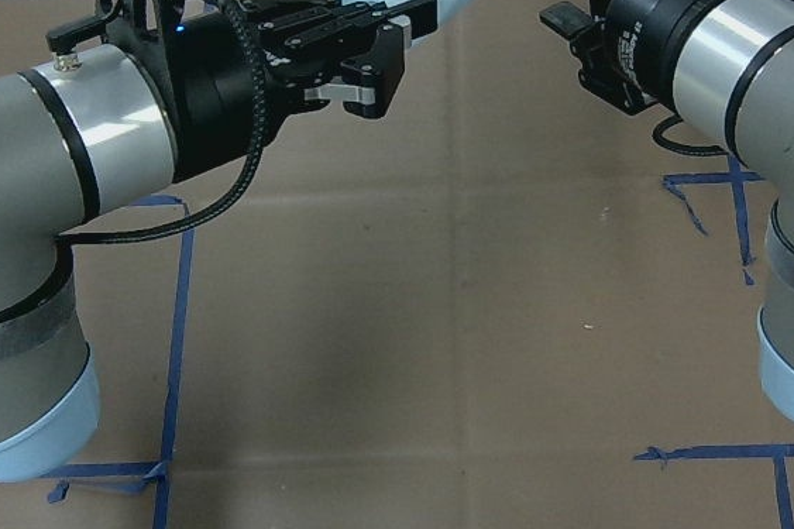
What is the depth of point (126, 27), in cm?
45.8
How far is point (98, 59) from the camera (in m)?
0.45
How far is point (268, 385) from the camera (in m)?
0.82
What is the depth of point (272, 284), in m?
0.86
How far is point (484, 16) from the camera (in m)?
0.96
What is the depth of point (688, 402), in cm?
79.8
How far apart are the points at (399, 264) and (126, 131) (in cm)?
43.9
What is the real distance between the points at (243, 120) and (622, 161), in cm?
48.8
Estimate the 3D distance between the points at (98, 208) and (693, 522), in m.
0.53
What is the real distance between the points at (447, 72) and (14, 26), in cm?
43.9
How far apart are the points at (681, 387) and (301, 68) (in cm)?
45.8
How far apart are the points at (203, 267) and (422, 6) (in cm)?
39.8
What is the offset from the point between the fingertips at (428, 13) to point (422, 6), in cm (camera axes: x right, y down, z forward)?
-0.3, -0.1, -1.4
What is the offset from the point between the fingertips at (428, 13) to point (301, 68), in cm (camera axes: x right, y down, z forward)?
-6.4, 4.4, -8.1
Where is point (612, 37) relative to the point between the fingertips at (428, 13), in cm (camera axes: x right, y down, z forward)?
9.6, 2.6, -7.1
